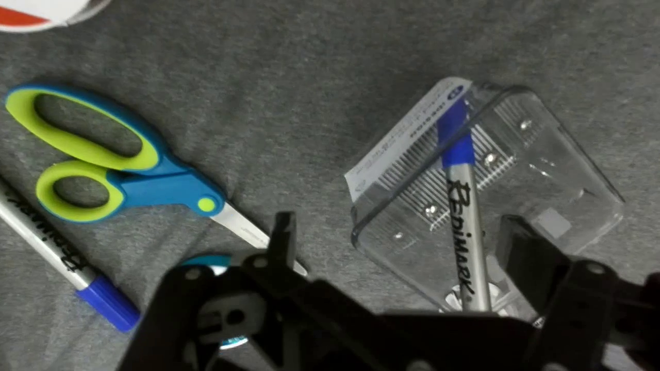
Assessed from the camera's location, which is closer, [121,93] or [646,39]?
[121,93]

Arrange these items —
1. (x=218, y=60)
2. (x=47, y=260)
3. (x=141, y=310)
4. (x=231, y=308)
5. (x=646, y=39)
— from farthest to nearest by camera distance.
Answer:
(x=141, y=310)
(x=47, y=260)
(x=646, y=39)
(x=218, y=60)
(x=231, y=308)

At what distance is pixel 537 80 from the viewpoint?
0.232m

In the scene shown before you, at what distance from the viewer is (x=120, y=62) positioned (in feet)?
0.652

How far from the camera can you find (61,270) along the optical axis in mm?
242

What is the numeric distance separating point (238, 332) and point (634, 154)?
0.973 ft

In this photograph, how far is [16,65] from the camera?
7.64 inches

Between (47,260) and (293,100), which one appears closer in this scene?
(293,100)

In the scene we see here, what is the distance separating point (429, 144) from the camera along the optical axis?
0.212 metres

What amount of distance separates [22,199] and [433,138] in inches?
9.71

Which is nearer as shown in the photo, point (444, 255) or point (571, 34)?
point (571, 34)

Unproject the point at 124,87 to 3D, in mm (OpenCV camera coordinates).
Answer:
(-111, -54, 205)

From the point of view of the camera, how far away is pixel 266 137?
0.228 m

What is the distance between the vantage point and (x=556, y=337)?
3.07 inches

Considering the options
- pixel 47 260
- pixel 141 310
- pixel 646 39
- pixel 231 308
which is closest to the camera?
pixel 231 308

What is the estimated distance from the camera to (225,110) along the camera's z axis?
217 millimetres

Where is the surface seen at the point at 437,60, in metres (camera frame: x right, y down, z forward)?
(0.062, -0.073, 0.218)

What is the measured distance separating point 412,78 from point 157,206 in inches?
6.98

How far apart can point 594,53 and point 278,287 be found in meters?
0.241

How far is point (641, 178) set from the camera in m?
0.279

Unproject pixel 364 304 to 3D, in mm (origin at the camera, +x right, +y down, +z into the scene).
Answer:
(27, 93, 301)

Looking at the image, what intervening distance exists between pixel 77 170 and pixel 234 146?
0.290 feet

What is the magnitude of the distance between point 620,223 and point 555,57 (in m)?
0.159
